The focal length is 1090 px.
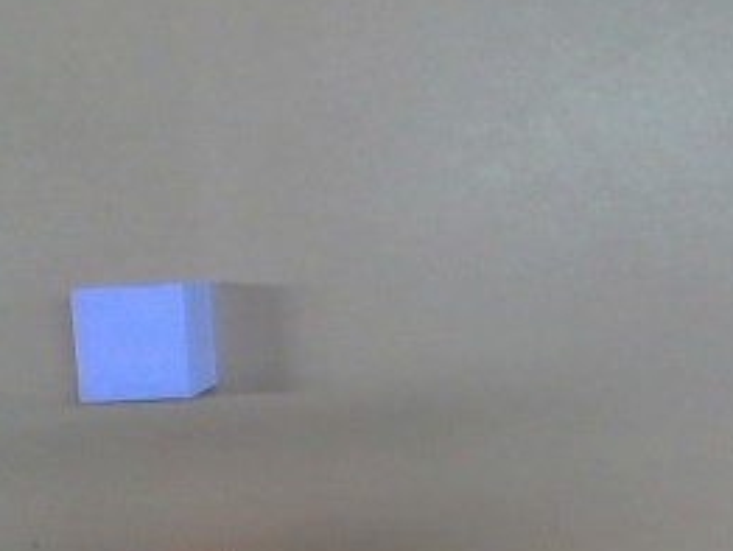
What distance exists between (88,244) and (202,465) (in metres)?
0.14

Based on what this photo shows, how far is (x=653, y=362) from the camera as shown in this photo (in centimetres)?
60.5

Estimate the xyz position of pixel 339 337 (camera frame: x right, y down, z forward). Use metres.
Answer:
(-0.015, 0.036, 0.625)

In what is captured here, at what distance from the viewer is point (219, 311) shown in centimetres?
63.3

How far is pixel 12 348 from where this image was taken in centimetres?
64.8

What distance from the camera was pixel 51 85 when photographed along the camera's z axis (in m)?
0.64

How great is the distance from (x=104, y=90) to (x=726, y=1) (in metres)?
0.35

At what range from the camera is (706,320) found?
601 millimetres

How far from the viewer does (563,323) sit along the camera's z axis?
2.002ft

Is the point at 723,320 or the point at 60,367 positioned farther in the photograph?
the point at 60,367

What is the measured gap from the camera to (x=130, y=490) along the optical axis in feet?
2.11

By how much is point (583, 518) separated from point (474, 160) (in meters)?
0.21

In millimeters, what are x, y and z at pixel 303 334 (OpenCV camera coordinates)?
(-35, 35, 628)

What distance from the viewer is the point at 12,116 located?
25.27 inches

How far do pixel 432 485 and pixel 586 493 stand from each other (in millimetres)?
90

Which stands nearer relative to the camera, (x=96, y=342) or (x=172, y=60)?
(x=96, y=342)

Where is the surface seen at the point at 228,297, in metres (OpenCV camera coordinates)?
(-0.079, 0.014, 0.632)

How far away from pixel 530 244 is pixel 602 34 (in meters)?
0.12

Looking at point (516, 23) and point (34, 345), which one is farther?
point (34, 345)

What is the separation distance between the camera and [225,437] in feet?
2.08

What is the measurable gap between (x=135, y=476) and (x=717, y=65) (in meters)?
0.41
